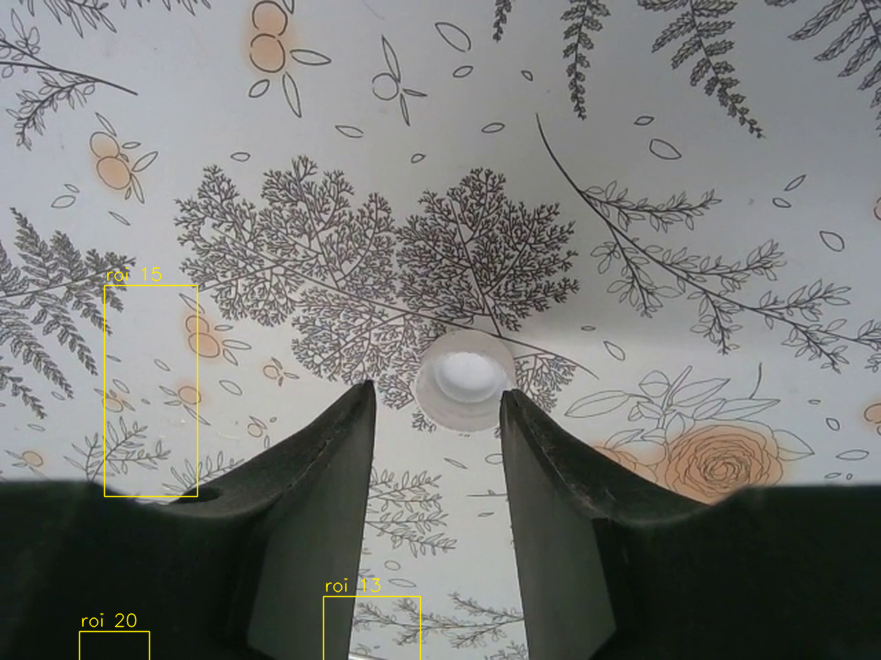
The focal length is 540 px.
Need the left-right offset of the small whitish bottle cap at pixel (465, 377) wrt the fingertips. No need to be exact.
0.01 m to the right
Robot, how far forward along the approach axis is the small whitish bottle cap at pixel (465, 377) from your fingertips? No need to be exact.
0.02 m
